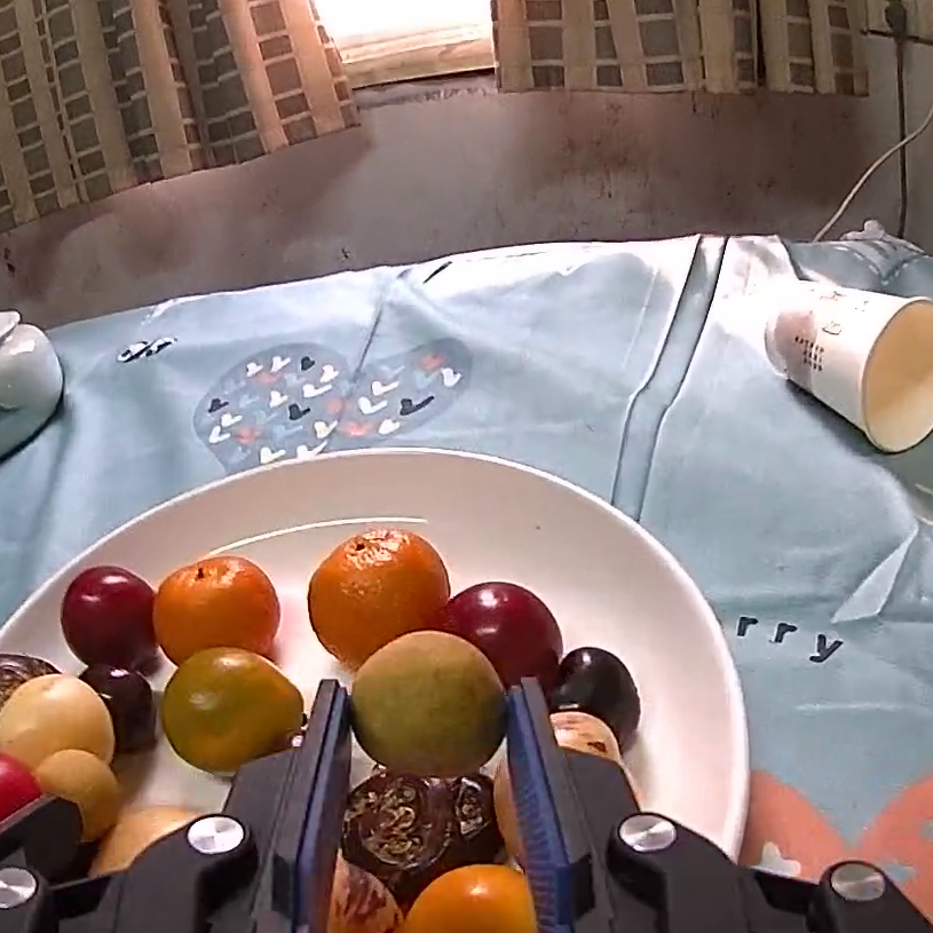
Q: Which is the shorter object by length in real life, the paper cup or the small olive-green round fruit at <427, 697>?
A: small olive-green round fruit
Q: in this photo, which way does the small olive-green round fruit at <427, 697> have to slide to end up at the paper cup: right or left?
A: right
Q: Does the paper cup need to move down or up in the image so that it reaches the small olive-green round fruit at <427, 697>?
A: down
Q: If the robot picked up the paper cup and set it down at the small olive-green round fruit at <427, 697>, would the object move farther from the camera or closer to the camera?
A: closer
